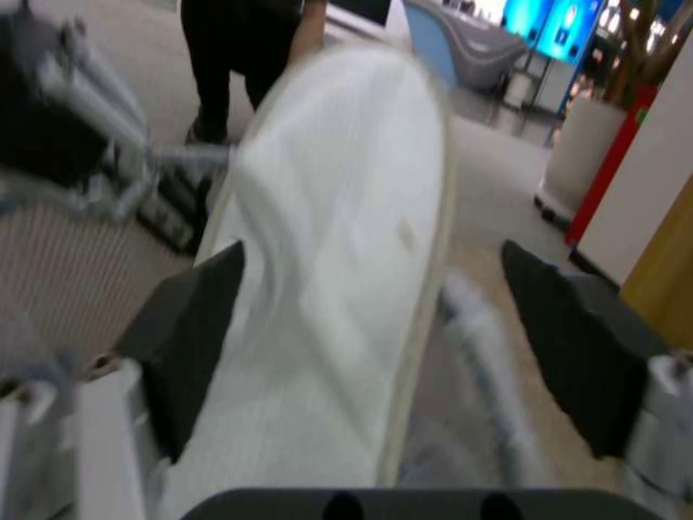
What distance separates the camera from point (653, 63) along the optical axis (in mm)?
1487

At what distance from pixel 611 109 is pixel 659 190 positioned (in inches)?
18.58

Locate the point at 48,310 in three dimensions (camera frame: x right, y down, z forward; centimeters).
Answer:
(-47.1, 6.2, 54.1)

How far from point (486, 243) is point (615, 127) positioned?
0.850 metres

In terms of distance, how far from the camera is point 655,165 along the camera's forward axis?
1198 millimetres

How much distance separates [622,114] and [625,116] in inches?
2.66

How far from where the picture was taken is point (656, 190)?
3.906ft

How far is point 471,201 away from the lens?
4.928ft

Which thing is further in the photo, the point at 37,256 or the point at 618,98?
the point at 618,98

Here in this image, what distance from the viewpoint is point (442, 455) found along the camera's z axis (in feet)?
1.814

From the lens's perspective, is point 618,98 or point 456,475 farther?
point 618,98

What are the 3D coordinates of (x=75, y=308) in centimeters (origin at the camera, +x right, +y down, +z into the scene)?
(-44.2, 6.1, 55.8)

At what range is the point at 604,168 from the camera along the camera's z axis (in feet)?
4.749

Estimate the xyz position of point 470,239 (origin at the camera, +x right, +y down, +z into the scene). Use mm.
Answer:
(429, -50, 1195)

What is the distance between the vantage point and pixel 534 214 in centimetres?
161.5

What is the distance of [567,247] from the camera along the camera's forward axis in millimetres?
1442

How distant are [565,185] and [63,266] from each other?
198.5 centimetres

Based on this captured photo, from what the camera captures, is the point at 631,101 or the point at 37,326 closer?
the point at 37,326

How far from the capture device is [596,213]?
138.2 cm

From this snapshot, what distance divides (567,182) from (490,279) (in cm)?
103.2

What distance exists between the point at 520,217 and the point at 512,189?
338 millimetres
